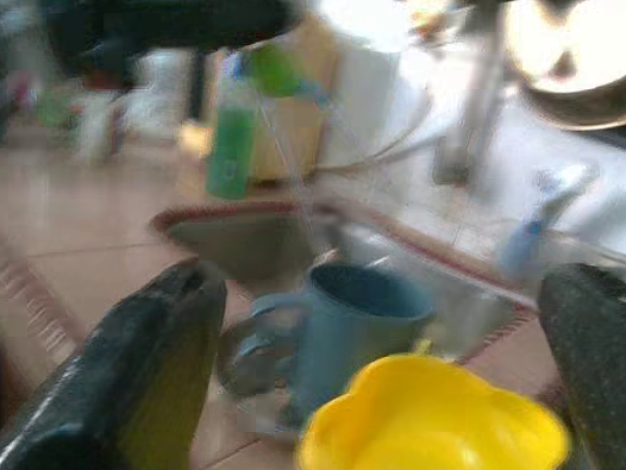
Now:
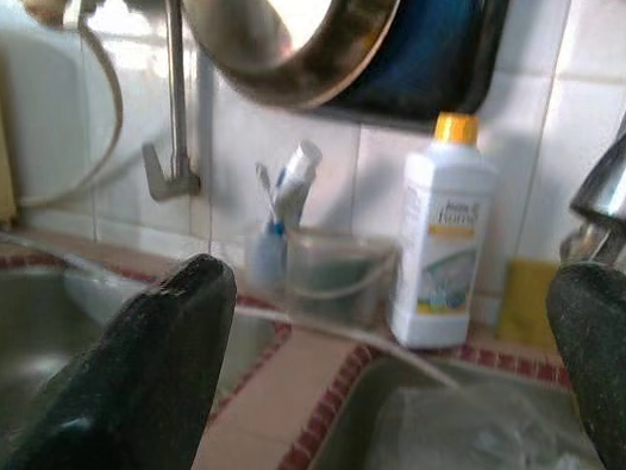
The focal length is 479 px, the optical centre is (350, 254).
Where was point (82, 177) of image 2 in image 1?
[371, 155]
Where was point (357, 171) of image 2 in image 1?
[619, 192]
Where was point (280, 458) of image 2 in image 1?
[537, 394]
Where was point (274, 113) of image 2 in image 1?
[553, 130]
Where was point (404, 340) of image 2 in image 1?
out of view
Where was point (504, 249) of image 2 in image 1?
out of view
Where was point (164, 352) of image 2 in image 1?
on the gripper
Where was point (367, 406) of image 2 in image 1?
hidden
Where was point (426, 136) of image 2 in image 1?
out of view
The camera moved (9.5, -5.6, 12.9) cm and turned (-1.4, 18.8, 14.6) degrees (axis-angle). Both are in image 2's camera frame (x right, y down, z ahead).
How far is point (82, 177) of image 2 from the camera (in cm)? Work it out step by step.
In image 1: (371, 155)
Lens distortion: small
Corrected for the turn = (371, 155) rotated by (1.4, -18.8, -14.6) degrees = (182, 156)
Parallax in x = 182 - 82 = 100 px
Pixels from centre = 182 - 350 = -168 px
Depth = (focal length × move right - pixels from centre × move ahead) / parallax = (479 × 9.5 - (-168) × 12.9) / 100 = (4550.5 - (-2167.2)) / 100 = 6717.7 / 100 = 67.2 cm
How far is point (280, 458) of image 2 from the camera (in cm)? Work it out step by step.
In image 1: (537, 394)
Lens distortion: small
Corrected for the turn = (537, 394) rotated by (1.4, -18.8, -14.6) degrees = (397, 343)
Parallax in x = 397 - 280 = 117 px
Pixels from centre = 397 - 350 = 47 px
Depth = (focal length × move right - pixels from centre × move ahead) / parallax = (479 × 9.5 - 47 × 12.9) / 117 = (4550.5 - 606.3) / 117 = 3944.2 / 117 = 33.7 cm
